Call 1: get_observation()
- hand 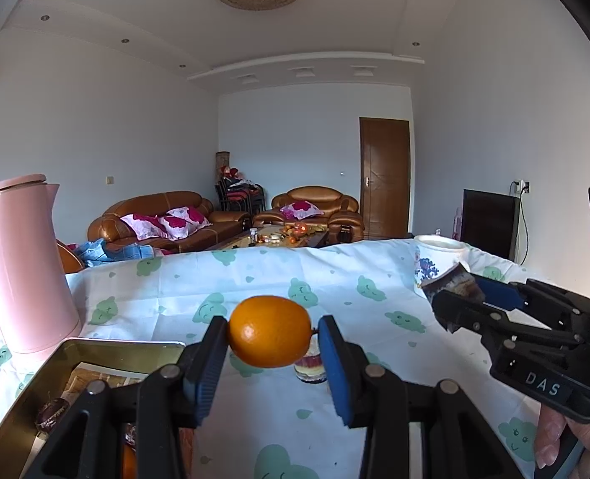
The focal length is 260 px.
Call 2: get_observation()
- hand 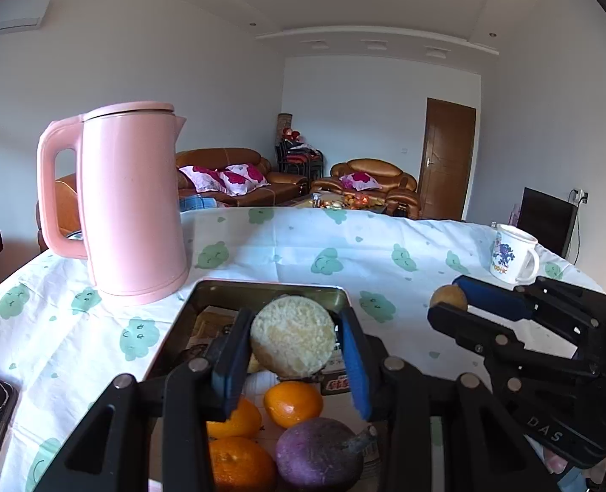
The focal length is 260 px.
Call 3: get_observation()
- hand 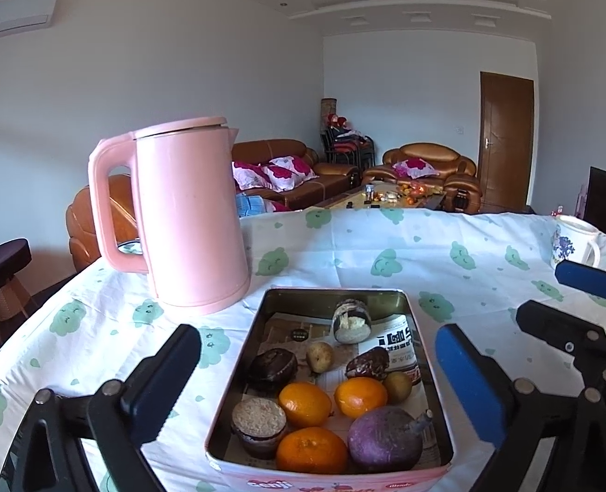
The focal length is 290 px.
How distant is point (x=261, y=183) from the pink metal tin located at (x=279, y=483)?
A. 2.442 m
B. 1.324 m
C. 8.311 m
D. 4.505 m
A.
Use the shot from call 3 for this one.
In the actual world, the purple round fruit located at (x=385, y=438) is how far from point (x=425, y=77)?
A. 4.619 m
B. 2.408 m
A.
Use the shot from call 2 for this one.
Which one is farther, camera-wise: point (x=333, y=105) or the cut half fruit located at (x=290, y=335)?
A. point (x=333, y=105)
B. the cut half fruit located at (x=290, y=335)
A.
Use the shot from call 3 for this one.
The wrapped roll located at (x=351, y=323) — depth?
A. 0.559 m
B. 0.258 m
B.
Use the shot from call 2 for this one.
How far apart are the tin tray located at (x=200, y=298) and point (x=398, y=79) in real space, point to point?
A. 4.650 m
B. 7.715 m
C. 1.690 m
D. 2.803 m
A.
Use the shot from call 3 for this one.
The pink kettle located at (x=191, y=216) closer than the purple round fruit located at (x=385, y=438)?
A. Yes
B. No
B.
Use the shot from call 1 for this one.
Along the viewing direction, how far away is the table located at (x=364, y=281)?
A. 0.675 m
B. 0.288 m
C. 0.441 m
C.
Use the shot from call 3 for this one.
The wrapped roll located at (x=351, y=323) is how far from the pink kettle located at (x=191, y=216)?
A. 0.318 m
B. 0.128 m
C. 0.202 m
C.
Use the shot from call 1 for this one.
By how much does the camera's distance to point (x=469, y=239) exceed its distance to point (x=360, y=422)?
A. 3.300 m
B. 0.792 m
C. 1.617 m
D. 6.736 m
C.
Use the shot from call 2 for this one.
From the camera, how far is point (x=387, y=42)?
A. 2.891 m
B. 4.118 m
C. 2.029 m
A.
